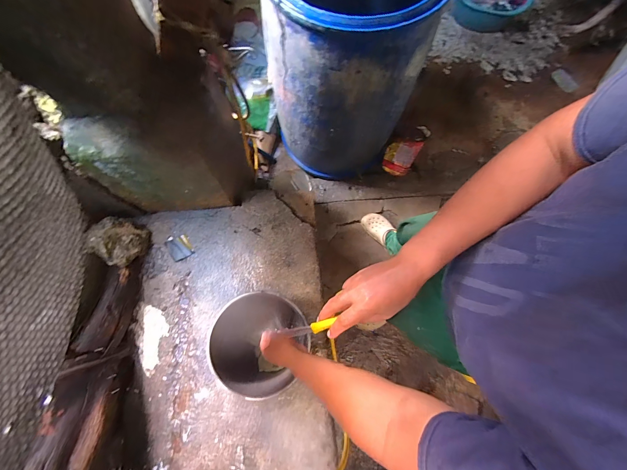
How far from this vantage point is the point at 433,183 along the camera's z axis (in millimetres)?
1511

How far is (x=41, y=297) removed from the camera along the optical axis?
15.03 inches

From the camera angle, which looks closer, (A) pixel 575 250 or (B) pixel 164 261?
(A) pixel 575 250

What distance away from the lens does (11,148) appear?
345mm

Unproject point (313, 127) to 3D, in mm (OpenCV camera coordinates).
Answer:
(-2, -411, 1079)

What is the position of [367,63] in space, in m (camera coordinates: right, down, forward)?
(0.150, -0.478, 0.785)

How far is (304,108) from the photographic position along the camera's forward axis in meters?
1.003

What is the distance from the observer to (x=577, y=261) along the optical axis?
273 millimetres

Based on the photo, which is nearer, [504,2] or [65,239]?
[65,239]

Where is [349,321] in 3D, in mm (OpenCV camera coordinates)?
(50, 122, 400)

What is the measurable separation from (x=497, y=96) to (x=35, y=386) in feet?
7.335

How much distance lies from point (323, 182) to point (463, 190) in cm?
111.3

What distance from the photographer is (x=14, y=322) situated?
34.1 centimetres

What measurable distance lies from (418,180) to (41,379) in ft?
5.066

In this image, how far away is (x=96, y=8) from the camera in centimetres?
45.6

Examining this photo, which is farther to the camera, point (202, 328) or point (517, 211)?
point (202, 328)

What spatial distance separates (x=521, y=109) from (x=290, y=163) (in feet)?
4.613

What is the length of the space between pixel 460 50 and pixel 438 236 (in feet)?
6.377

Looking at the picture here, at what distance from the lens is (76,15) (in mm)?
412

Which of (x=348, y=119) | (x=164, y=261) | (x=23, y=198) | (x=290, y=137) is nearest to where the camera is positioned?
(x=23, y=198)

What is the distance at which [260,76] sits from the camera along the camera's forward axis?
1452 millimetres

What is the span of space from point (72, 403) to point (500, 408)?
82.3 centimetres

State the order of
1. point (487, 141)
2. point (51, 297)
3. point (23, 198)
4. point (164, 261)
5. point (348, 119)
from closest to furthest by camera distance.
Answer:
point (23, 198)
point (51, 297)
point (164, 261)
point (348, 119)
point (487, 141)
